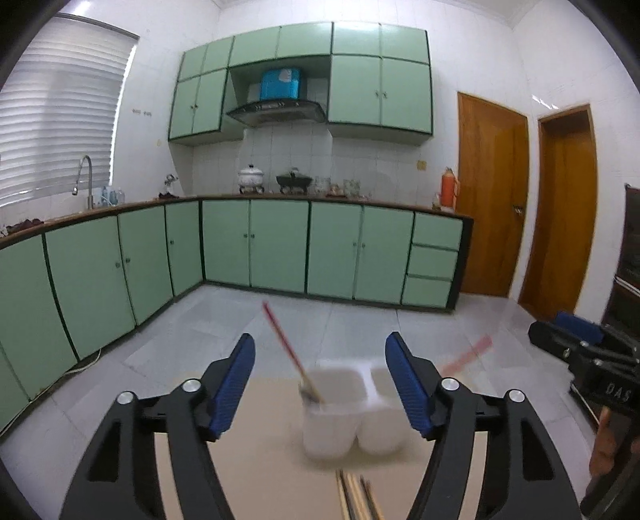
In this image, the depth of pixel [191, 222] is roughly 1.7 metres.
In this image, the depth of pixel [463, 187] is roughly 1.9 metres.
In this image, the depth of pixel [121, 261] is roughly 1.1 metres.
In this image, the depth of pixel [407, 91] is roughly 1.4 metres.
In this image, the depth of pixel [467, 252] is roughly 1.6 metres.
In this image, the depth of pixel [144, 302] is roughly 1.3 metres.
